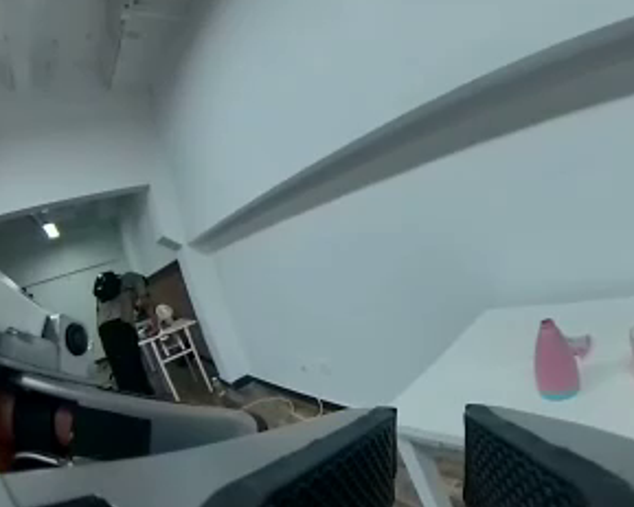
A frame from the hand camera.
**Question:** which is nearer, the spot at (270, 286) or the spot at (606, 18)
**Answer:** spot at (606, 18)

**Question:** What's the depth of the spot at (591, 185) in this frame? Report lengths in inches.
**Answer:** 28.2

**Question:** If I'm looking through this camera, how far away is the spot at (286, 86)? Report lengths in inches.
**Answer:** 59.5

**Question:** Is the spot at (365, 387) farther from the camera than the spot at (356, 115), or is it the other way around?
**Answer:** spot at (365, 387)

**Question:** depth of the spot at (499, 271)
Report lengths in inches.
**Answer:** 40.5

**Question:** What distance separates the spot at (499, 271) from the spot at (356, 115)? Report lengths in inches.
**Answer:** 30.8

